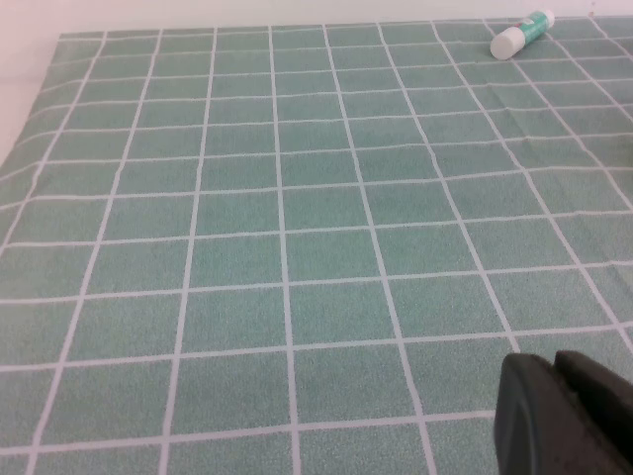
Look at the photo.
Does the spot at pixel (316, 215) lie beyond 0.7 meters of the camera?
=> nope
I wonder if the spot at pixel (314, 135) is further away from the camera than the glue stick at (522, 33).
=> nope
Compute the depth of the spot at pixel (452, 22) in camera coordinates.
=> I'd estimate 0.560 meters.
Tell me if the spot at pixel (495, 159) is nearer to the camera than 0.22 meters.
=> nope
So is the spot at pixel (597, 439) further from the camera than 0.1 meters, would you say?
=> nope
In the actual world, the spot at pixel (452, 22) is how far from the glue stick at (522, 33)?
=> Around 0.086 meters.
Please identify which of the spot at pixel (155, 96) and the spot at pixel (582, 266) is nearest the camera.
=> That would be the spot at pixel (582, 266).
